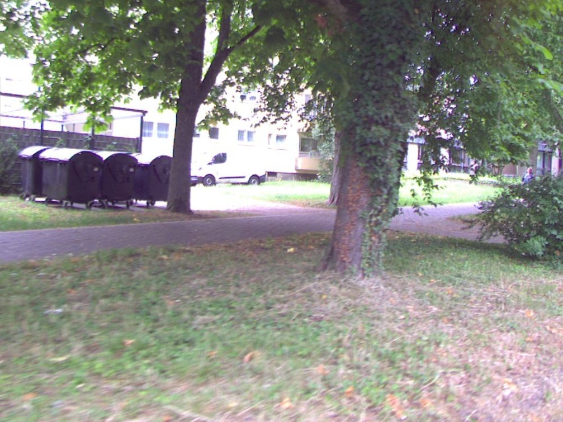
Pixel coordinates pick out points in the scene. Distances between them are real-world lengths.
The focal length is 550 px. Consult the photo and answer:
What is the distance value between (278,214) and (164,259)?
24.8 ft

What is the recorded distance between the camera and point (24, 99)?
11709 millimetres

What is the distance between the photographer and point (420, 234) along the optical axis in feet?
37.0

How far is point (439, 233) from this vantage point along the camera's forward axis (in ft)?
39.8

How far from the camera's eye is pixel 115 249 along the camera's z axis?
24.0ft

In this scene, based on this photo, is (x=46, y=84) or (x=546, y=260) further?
(x=46, y=84)

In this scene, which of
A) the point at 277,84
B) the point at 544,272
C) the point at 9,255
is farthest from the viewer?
the point at 277,84

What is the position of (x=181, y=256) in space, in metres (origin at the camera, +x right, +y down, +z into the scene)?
(-1.31, 0.57, 7.30)

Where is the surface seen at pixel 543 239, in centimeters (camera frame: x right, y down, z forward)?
(396, 40, 869)

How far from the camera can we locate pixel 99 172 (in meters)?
13.7

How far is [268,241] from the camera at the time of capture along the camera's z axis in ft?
31.8

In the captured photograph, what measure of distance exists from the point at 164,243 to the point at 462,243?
539cm

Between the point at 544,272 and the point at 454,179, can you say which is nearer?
the point at 544,272

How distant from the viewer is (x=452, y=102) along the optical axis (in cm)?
741

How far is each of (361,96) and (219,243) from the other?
4.23m

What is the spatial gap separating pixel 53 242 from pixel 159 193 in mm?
6952

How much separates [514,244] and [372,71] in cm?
507

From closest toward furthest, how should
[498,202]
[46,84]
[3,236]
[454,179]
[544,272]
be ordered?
[544,272]
[3,236]
[498,202]
[46,84]
[454,179]

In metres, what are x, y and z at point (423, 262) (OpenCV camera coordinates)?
(1.91, 0.67, 7.68)

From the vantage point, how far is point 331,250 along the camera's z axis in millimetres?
5876

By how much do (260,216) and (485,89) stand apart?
22.7 feet

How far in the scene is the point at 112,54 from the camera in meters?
13.3

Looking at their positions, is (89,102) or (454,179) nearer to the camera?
(89,102)
